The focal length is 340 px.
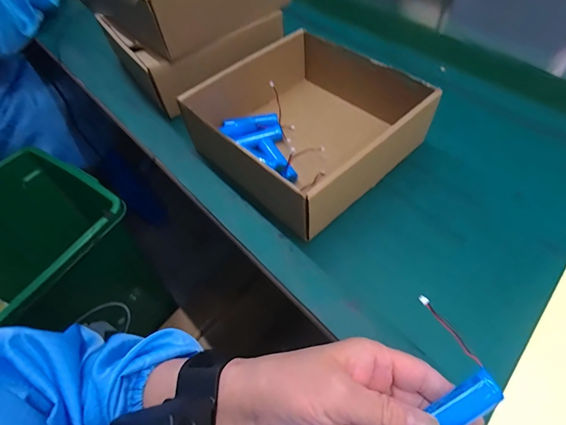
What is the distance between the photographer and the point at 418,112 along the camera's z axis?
334 millimetres

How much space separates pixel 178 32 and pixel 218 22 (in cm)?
5.4

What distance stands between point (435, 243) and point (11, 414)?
1.131 ft

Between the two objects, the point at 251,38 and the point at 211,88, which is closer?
the point at 211,88

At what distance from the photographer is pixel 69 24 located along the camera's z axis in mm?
569

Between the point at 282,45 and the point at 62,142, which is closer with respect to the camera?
the point at 282,45

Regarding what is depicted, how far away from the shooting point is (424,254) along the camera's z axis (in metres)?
0.331

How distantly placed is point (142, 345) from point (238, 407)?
10.3cm

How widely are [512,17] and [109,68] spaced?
5.485ft

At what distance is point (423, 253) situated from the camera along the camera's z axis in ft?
1.087

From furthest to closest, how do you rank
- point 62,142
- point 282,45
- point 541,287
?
point 62,142, point 282,45, point 541,287

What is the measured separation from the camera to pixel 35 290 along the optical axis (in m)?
0.511

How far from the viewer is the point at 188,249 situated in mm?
1051

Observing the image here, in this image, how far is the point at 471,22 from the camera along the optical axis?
5.052ft

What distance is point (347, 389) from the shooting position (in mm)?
191

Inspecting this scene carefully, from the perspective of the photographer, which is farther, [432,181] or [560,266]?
[432,181]

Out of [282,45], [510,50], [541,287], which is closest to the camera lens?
[541,287]

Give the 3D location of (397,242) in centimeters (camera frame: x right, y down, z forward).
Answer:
(11.2, 3.0, 33.8)

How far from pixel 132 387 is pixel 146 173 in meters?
0.731

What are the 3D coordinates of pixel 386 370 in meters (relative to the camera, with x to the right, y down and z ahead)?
(0.064, 0.098, 0.214)

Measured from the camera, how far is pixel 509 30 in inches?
59.03

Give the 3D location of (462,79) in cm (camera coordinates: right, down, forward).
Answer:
(24.8, -18.3, 47.5)

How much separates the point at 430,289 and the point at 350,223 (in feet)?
0.311
